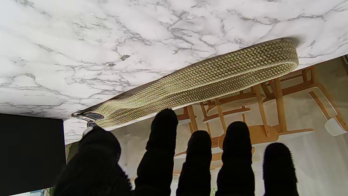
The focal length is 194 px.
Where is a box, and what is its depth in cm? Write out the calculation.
Location: (12, 153)
Edge pixels: (14, 115), (14, 194)
Size in pixels = 194 - 115 = 79 px
True size ≈ 14.3 cm
Distance from the camera = focal length * true size / size in pixels = 194 * 14.3 / 79 = 35.1 cm
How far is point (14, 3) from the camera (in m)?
0.142
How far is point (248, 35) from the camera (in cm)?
23.9
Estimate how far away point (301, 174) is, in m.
0.527
